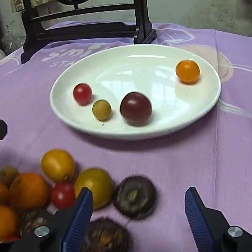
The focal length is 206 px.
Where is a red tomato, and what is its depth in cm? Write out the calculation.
Pixel: (82, 94)
Edge pixels: (82, 83), (82, 106)
Span in pixels = 106 - 83 = 23 px
Actual span ≈ 3.4 cm
Distance from the camera = focal length × actual span / span in pixels = 206 × 3.4 / 23 = 30.5 cm
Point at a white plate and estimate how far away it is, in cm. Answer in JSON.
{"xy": [175, 107], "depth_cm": 28.3}
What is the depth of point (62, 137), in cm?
26.5
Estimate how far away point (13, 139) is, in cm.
27.1
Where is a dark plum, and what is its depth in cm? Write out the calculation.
Pixel: (135, 108)
Edge pixels: (131, 125), (139, 93)
Span in pixels = √((139 - 131)² + (125 - 93)²) = 33 px
Actual span ≈ 4.0 cm
Distance from the camera = focal length × actual span / span in pixels = 206 × 4.0 / 33 = 25.0 cm
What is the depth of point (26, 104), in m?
0.331
